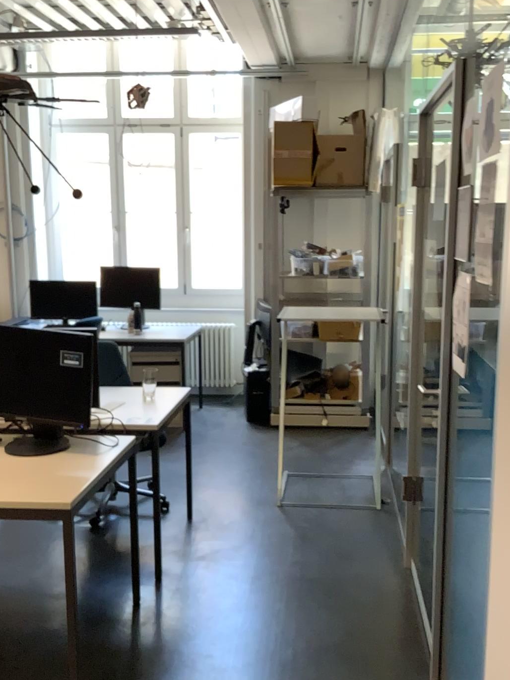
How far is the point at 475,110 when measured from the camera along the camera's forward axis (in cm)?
233

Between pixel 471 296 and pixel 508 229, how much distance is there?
0.63 meters

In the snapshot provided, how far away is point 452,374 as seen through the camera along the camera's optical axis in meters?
2.45

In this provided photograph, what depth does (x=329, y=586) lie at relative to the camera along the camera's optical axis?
138 inches

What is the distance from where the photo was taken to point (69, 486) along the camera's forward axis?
2.63 metres

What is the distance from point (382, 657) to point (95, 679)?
3.43 feet

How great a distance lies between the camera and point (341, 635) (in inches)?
122

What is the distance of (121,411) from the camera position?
3754 mm

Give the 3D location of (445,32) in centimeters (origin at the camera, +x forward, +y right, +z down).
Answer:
(464, 110, -178)

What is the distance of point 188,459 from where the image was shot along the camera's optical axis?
4.31 metres

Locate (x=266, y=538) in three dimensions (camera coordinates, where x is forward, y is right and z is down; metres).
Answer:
(4.06, 0.06, 1.02)

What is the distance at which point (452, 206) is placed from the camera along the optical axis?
2513 millimetres

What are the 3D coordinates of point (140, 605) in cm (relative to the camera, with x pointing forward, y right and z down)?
(330, -48, 111)

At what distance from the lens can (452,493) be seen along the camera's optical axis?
8.20 ft
